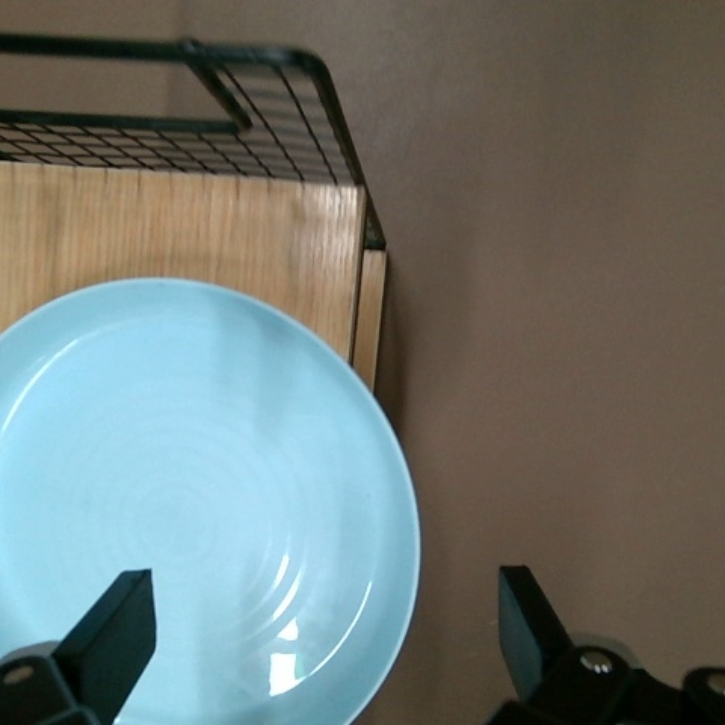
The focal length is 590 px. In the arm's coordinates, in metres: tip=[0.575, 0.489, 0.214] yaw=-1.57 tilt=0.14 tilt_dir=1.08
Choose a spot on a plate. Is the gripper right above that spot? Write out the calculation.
Plate: at (165, 426)
Going straight down, the gripper lands at: (344, 535)
Gap right in the image ~ -0.063 m
Gap up in the image ~ 0.036 m
Image right, in the arm's axes = (cos(yaw), sin(yaw)) = (cos(-1.57), sin(-1.57)) = (0.001, -1.000)
Image up, in the arm's axes = (-sin(yaw), cos(yaw)) = (1.000, 0.001)
Move = gap right * image right + gap up * image up = -0.063 * (0.001, -1.000) + 0.036 * (1.000, 0.001) = (0.036, 0.063) m
Goal = tip + move = (0.575, 0.489) + (0.036, 0.063) = (0.611, 0.552) m
Length of the move = sqrt(0.036**2 + 0.063**2) = 0.073 m
Lined up (within 0.02 m)? 0.073 >= 0.02, so no
